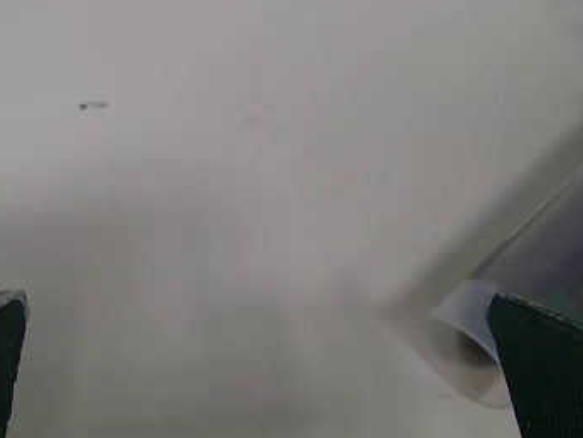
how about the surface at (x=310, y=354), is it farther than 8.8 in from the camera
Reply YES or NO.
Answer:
NO
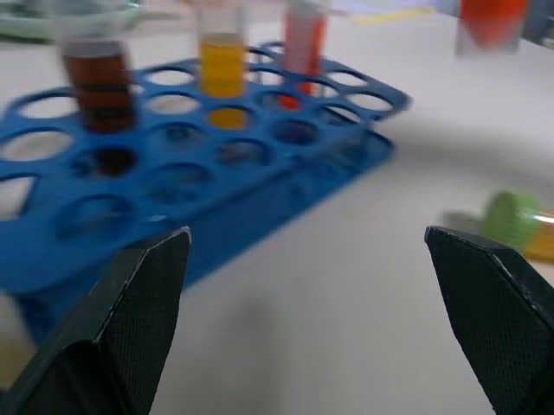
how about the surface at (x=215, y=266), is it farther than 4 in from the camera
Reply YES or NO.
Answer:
YES
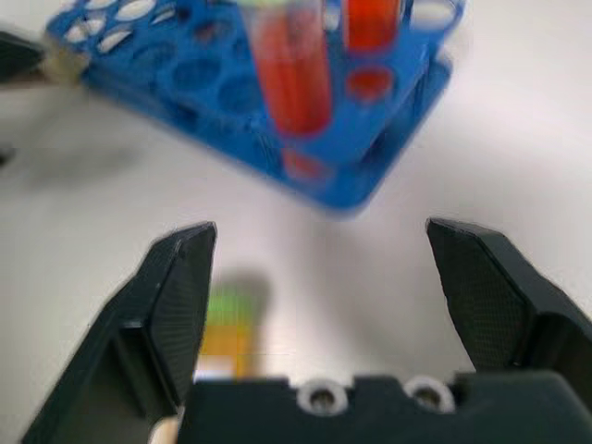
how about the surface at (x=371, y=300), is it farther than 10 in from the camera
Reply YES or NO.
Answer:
NO
